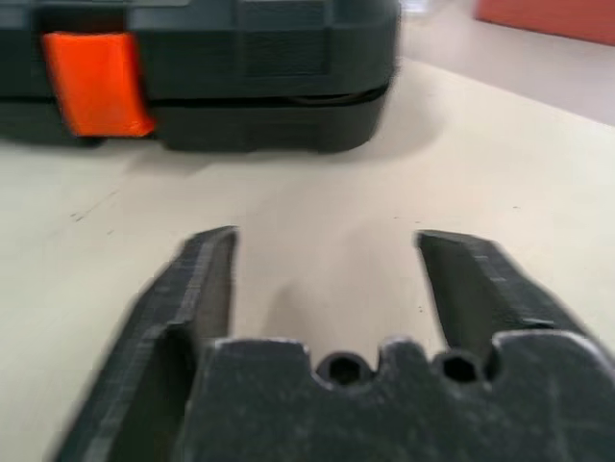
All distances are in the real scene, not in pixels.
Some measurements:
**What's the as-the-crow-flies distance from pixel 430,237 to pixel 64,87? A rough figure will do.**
6 in

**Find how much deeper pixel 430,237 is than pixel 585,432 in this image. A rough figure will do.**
2 in

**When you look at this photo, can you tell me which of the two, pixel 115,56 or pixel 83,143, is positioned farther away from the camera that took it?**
pixel 83,143

